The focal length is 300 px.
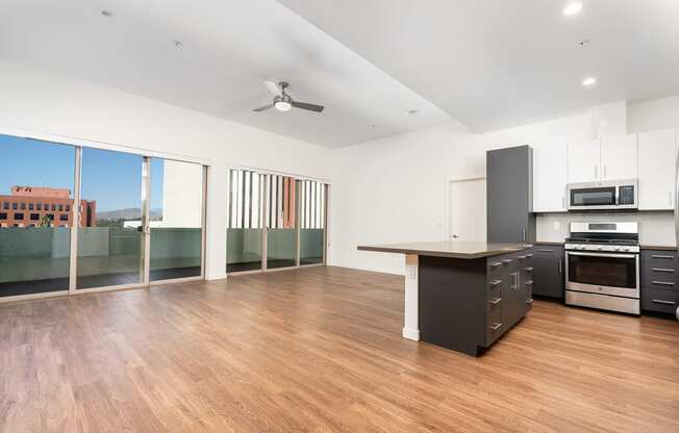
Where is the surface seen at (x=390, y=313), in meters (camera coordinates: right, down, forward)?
(0.61, 1.18, 3.66)

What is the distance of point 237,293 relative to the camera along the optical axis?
4.69m

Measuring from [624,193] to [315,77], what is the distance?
172 inches

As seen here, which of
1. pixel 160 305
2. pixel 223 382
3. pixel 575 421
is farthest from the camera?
pixel 160 305

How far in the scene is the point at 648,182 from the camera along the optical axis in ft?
12.5

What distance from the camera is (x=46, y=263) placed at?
14.4 ft

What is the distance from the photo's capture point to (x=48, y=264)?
4.41 metres

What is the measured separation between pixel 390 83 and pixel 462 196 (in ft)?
8.73

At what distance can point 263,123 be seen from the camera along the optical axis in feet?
20.1

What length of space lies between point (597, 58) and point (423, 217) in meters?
3.67

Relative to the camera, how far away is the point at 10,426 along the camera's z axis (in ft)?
5.16

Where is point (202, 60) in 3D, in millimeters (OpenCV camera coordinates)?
(-1718, -1953, 3775)

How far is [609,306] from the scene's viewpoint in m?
3.84

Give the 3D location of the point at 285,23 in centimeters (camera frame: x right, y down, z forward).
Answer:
(-54, -193, 301)

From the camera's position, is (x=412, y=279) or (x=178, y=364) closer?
(x=178, y=364)

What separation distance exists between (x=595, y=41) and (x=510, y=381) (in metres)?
3.11

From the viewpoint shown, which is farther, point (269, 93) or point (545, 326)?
point (269, 93)

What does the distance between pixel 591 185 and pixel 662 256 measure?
3.74 ft

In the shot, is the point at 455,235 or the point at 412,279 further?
the point at 455,235

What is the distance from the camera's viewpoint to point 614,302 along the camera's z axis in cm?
380

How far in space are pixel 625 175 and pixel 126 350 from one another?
598 centimetres

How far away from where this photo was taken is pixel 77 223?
176 inches

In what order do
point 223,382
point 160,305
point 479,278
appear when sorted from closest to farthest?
point 223,382, point 479,278, point 160,305
